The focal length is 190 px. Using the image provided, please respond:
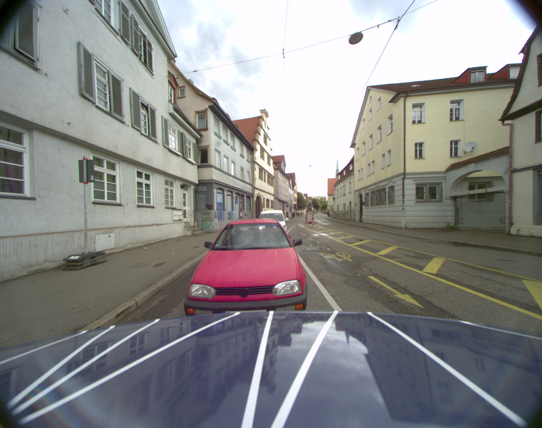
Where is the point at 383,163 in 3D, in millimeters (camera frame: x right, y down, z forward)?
(10957, -5203, 18723)

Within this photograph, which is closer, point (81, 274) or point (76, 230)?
point (81, 274)

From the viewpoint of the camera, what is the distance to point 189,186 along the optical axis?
13.0 meters

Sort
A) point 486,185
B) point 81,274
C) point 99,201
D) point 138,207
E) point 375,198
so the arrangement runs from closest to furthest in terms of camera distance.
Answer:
point 81,274 < point 99,201 < point 138,207 < point 486,185 < point 375,198

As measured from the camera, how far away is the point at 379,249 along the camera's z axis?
8015 millimetres

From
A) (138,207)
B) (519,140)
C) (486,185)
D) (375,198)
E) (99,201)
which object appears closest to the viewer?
(99,201)

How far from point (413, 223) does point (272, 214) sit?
39.2 ft

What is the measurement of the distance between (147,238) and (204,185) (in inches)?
259

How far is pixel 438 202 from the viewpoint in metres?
15.2

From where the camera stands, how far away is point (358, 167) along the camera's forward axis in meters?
25.7

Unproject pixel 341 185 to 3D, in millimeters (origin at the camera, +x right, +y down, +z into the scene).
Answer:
(13159, -5730, 35802)

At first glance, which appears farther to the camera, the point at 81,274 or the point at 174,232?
the point at 174,232

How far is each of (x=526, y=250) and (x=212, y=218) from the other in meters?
15.9

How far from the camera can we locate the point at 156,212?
9.39m

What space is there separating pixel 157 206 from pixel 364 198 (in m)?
22.6

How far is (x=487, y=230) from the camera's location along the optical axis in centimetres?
1249

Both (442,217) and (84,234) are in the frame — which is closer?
(84,234)

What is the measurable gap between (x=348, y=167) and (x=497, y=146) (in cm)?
2022

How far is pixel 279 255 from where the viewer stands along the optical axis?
3.36 meters

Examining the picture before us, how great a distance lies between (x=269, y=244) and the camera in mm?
4291

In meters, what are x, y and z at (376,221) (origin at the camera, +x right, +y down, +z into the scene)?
(11.24, 0.56, 20.53)

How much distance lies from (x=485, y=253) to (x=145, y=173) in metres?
14.6

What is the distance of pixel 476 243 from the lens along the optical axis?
935 centimetres
